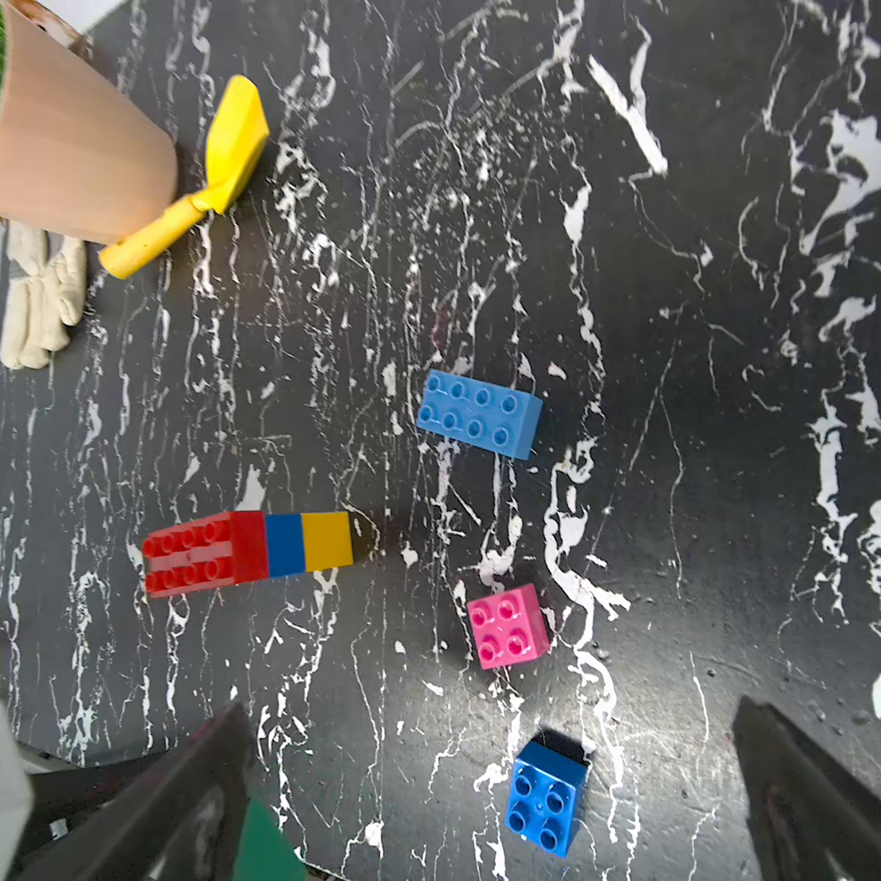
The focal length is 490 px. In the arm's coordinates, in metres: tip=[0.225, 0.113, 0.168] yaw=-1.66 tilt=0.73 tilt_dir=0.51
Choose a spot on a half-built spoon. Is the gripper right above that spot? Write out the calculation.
Half-built spoon: pixel (256, 550)
Where the gripper would land: (651, 600)
Gap right in the image ≈ -0.170 m
Gap up in the image ≈ 0.020 m
Image right, in the arm's axes = (cos(yaw), sin(yaw)) = (cos(-1.66), sin(-1.66)) = (-0.089, -0.996)
Image up, in the arm's axes = (-sin(yaw), cos(yaw)) = (0.996, -0.089)
Move = gap right × image right + gap up × image up = -0.170 × (-0.089, -0.996) + 0.020 × (0.996, -0.089) = (0.035, 0.168) m
Goal = tip + move = (0.225, 0.113) + (0.035, 0.168) = (0.260, 0.281) m
Distance to move = √(0.035² + 0.168²) = 0.172 m
Lined up (within 0.02 m)? 0.172 ≥ 0.02, so no
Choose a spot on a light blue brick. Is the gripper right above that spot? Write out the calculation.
Light blue brick: pixel (477, 413)
Where the gripper would land: (651, 600)
Gap right in the image ≈ -0.083 m
Gap up in the image ≈ 0.086 m
Image right, in the arm's axes = (cos(yaw), sin(yaw)) = (cos(-1.66), sin(-1.66)) = (-0.089, -0.996)
Image up, in the arm's axes = (-sin(yaw), cos(yaw)) = (0.996, -0.089)
Move = gap right × image right + gap up × image up = -0.083 × (-0.089, -0.996) + 0.086 × (0.996, -0.089) = (0.093, 0.075) m
Goal = tip + move = (0.225, 0.113) + (0.093, 0.075) = (0.318, 0.188) m
Distance to move = √(0.093² + 0.075²) = 0.119 m
Lined up (within 0.02 m)? 0.119 ≥ 0.02, so no
